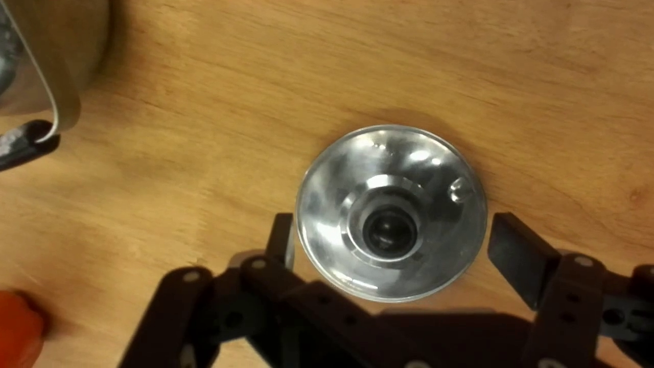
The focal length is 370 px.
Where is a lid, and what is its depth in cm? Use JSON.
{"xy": [391, 210], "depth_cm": 18.3}
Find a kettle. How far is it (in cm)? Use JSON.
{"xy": [53, 29], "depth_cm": 15.1}
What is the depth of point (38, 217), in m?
0.238
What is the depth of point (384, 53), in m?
0.180
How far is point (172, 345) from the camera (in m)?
0.081
